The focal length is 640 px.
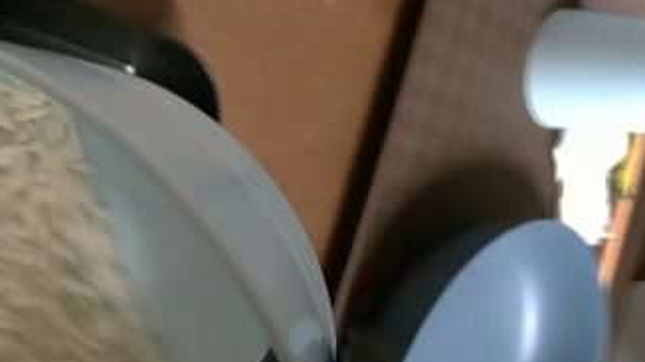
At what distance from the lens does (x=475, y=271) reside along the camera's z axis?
1.251ft

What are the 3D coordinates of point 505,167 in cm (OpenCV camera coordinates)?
(11.1, -0.9, 38.9)

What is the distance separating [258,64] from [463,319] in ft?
0.691

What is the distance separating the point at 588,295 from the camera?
40.0cm

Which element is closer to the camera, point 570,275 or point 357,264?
point 357,264

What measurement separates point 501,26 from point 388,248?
0.463 feet

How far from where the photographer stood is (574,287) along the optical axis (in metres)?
0.399

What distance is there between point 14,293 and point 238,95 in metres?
0.148

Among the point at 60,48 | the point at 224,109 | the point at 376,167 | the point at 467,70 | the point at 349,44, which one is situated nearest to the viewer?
the point at 60,48

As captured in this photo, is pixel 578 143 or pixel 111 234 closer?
pixel 111 234

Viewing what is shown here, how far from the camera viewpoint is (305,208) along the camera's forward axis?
298 mm

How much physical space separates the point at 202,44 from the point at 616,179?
337 millimetres

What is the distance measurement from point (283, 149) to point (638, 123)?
20.8cm

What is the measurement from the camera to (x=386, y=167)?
32.3cm

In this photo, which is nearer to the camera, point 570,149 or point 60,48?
point 60,48

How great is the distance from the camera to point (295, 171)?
290 mm

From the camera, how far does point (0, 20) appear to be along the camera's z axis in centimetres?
19.6

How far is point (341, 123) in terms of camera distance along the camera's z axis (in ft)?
0.985

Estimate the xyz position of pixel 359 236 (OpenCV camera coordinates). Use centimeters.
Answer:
(1.8, 2.7, 32.1)

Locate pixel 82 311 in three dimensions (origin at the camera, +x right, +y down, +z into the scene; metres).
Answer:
(-0.047, 0.026, 0.129)

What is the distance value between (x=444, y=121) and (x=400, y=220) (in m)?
0.058

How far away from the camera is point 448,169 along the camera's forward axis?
1.165 ft

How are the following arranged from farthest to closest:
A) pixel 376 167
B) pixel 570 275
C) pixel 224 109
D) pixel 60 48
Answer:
pixel 570 275 → pixel 376 167 → pixel 224 109 → pixel 60 48
